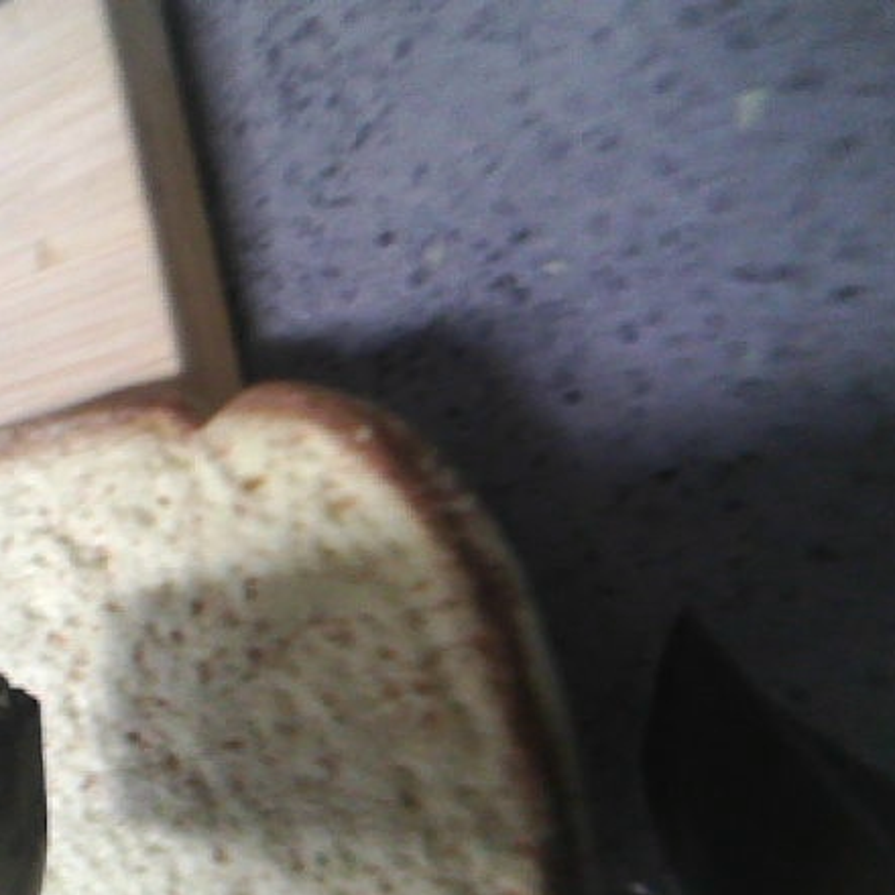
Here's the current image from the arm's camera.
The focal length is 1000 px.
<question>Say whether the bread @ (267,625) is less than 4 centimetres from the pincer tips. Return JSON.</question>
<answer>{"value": true}</answer>
